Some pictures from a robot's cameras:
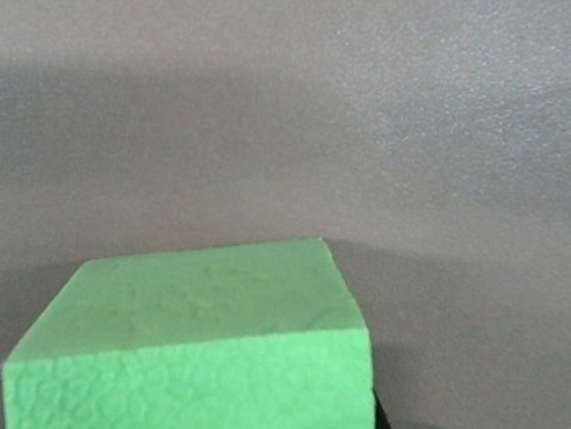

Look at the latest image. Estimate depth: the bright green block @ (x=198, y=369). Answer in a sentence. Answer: The picture puts the bright green block @ (x=198, y=369) at a depth of 10.9 centimeters.
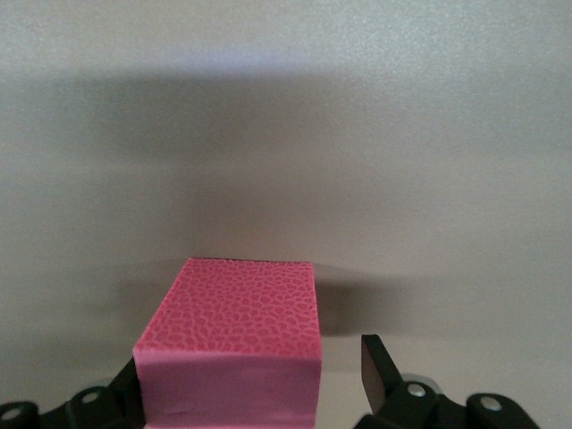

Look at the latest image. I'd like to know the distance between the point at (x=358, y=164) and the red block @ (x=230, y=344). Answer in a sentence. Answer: Taking depth into account, the point at (x=358, y=164) and the red block @ (x=230, y=344) are 8.5 centimeters apart.
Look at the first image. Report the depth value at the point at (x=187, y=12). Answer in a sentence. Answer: The distance between the lens and the point at (x=187, y=12) is 15.2 centimeters.
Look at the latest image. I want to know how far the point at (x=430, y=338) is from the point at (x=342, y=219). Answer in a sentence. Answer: The point at (x=430, y=338) and the point at (x=342, y=219) are 8.3 centimeters apart.
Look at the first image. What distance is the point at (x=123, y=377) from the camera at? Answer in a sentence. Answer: The depth of the point at (x=123, y=377) is 10.7 centimeters.
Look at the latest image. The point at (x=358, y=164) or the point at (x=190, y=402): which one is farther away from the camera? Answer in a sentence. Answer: Between the point at (x=358, y=164) and the point at (x=190, y=402), the one lying at greater depth is the point at (x=358, y=164).
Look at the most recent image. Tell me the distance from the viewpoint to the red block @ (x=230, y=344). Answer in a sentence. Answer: The depth at the red block @ (x=230, y=344) is 11.5 centimeters.
